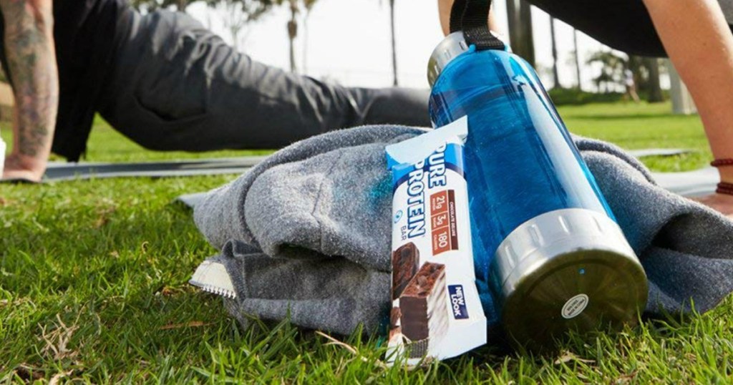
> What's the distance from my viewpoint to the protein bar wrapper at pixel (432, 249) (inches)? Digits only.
26.2
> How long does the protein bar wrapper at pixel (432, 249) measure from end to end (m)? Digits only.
0.131
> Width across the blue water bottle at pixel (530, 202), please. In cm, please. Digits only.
7.7
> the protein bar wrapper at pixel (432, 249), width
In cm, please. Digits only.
4.6
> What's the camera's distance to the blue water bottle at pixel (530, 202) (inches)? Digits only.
26.3
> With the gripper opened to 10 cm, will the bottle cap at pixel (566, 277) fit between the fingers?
Yes
